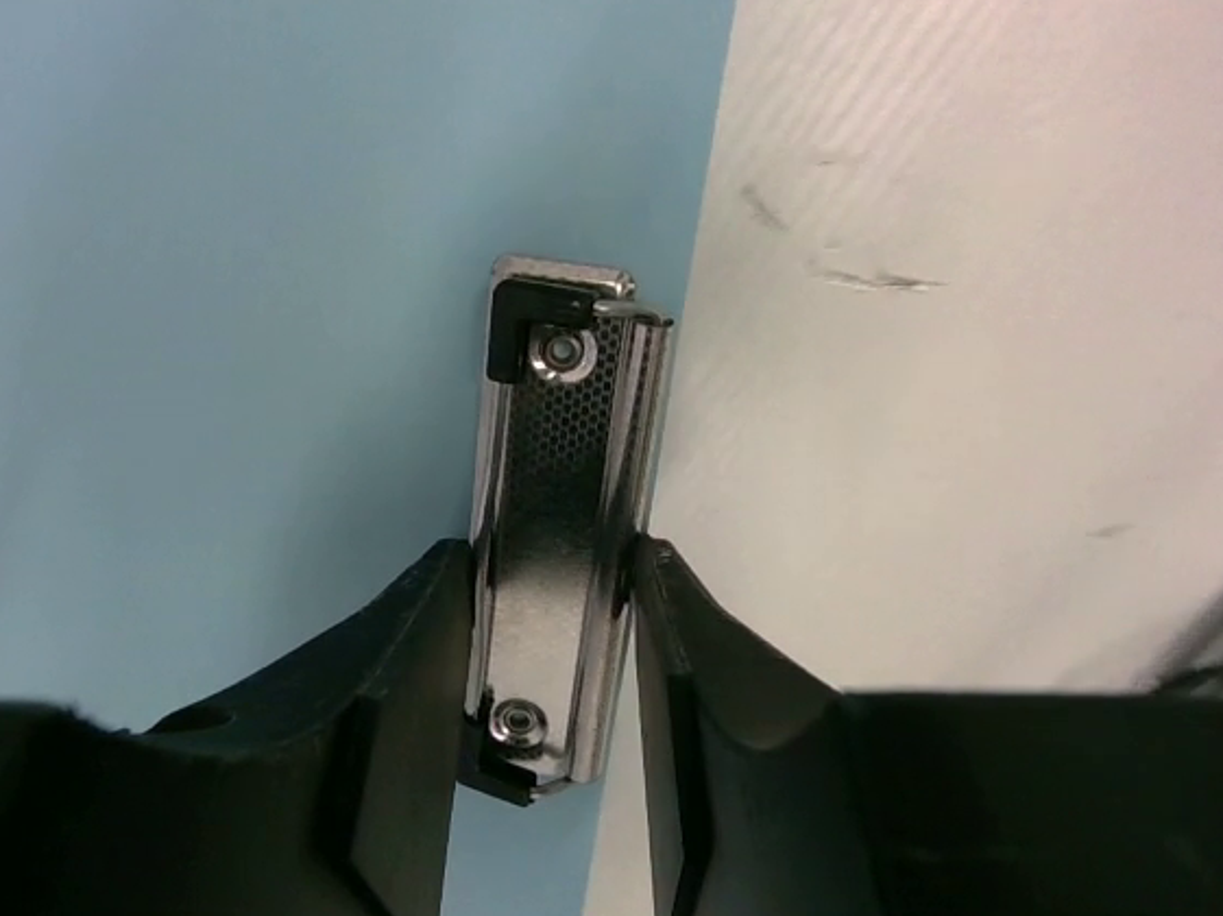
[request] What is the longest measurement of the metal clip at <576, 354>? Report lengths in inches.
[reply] about 3.8 in
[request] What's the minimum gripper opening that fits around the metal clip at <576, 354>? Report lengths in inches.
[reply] about 1.1 in
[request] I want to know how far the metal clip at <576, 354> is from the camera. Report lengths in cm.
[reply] about 13.9 cm
